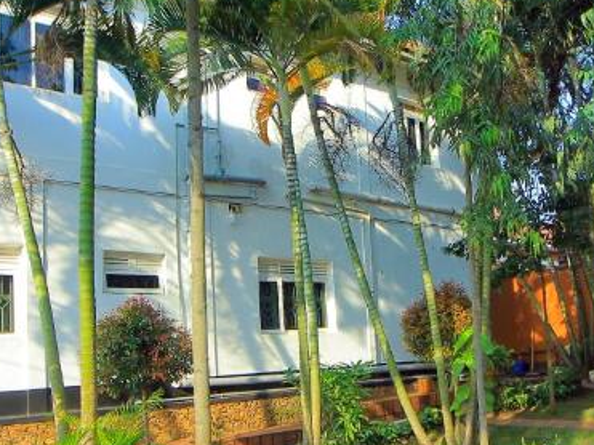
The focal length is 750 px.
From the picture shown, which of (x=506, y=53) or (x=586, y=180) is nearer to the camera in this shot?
(x=506, y=53)

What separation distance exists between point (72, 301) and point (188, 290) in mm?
2271

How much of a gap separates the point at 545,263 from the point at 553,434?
173 inches

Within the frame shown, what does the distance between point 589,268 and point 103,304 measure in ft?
32.7

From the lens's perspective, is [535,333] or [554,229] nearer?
[554,229]

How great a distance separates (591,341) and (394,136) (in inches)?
267

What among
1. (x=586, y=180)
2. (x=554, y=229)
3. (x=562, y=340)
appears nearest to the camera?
(x=586, y=180)

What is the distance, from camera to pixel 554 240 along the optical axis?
14241 mm

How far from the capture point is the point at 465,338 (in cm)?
927

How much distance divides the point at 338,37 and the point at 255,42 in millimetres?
957

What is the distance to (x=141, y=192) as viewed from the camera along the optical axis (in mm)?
13437

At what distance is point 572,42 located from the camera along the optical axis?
11921 mm

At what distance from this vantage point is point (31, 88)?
488 inches

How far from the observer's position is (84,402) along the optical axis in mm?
7094

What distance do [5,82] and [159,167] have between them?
288cm

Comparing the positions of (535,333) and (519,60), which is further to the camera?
(535,333)

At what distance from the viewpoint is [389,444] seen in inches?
467

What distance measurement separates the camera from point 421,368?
1705 cm

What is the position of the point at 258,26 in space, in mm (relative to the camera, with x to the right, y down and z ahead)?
(-392, -2106, 8513)

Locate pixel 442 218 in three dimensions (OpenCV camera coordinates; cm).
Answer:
(379, -4, 1927)

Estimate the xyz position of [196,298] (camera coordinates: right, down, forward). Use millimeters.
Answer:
(-511, 407, 3906)

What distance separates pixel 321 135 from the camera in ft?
32.3

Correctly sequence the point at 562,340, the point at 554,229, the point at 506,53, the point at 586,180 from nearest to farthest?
the point at 506,53
the point at 586,180
the point at 554,229
the point at 562,340
